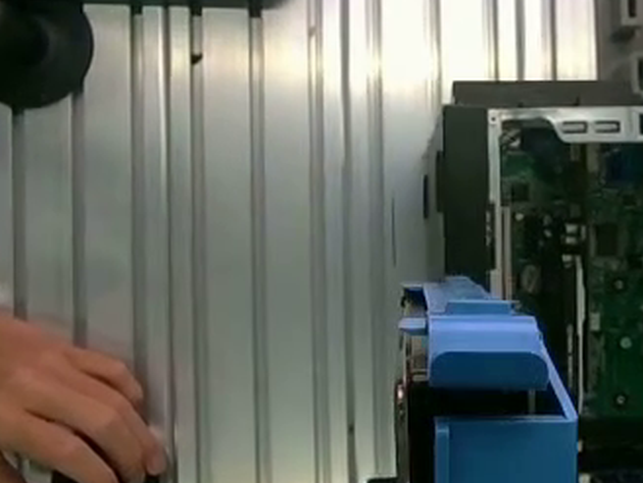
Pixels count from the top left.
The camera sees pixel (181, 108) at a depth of 53.6cm.
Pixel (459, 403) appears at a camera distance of 11.9cm.
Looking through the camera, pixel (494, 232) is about 34.6cm away.
